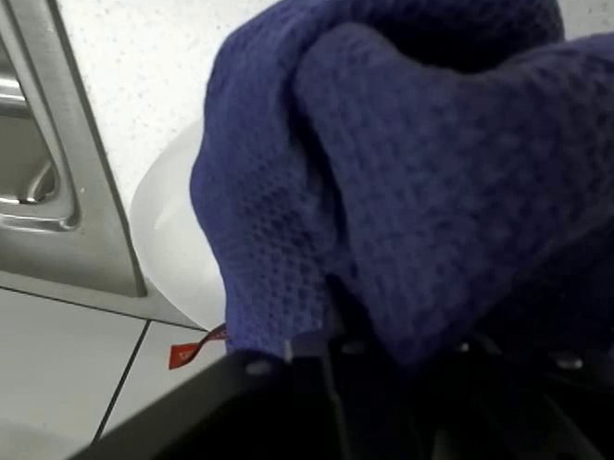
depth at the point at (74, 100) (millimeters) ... 402
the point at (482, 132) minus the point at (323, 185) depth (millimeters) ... -27
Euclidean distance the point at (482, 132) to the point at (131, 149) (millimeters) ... 349
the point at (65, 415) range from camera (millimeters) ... 547
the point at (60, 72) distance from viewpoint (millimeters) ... 389
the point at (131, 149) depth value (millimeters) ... 431
